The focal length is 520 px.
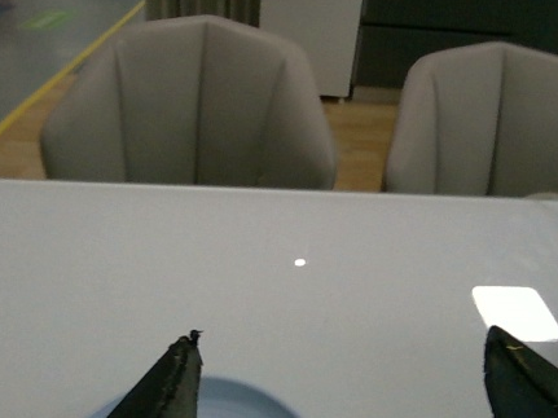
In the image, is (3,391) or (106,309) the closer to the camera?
(3,391)

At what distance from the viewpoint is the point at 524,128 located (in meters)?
0.922

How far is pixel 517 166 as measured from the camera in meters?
0.944

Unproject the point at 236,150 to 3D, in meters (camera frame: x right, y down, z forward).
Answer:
(-0.073, -0.100, 0.897)

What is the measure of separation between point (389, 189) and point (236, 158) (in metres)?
0.265

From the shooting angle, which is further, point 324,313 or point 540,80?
point 540,80

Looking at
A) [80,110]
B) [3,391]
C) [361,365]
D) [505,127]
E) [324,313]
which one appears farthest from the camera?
[505,127]

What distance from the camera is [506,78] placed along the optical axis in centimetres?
92.3

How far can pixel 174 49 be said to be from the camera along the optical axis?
870 mm

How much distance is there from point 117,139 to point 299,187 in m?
0.319

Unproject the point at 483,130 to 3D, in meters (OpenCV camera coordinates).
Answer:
(0.368, -0.142, 0.929)

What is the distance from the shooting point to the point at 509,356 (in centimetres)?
8.8

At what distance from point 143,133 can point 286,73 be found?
0.265 meters

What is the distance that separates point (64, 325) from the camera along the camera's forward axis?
0.487m

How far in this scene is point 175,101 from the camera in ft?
2.895

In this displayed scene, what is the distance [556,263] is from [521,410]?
0.636 meters

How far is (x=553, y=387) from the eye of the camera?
79mm

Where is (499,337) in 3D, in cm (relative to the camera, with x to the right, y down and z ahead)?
(4.0, 2.3, 9.4)

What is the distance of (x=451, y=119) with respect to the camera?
91.1 cm

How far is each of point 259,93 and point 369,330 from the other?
0.489 meters

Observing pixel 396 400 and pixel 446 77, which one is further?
pixel 446 77

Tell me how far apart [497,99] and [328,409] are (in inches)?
27.91

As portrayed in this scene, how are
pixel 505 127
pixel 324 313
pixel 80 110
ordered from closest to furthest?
pixel 324 313 → pixel 80 110 → pixel 505 127
